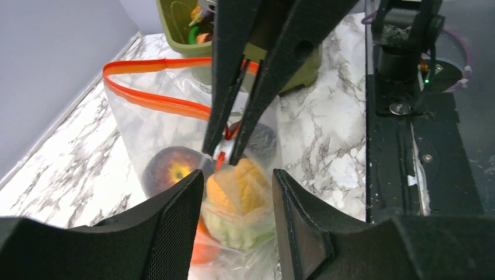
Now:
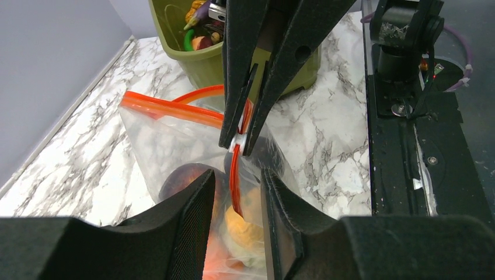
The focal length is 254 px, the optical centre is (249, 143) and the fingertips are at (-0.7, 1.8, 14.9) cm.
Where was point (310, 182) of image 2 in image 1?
[307, 176]
